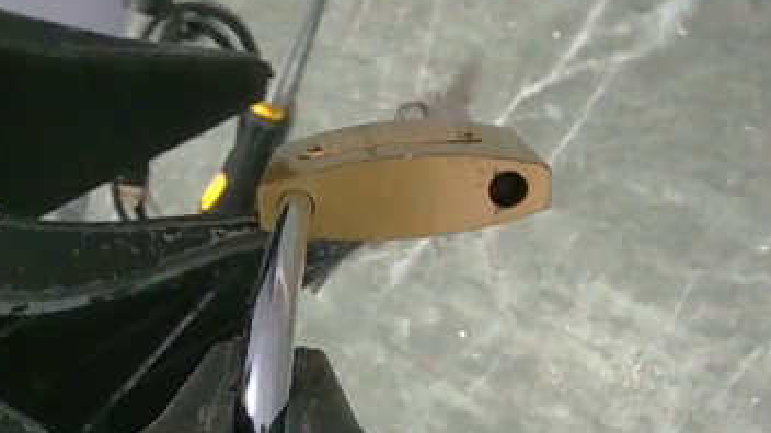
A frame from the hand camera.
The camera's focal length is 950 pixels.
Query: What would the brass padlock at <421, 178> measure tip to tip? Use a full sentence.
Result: In the real world, the longest dimension of the brass padlock at <421, 178> is about 5.8 cm.
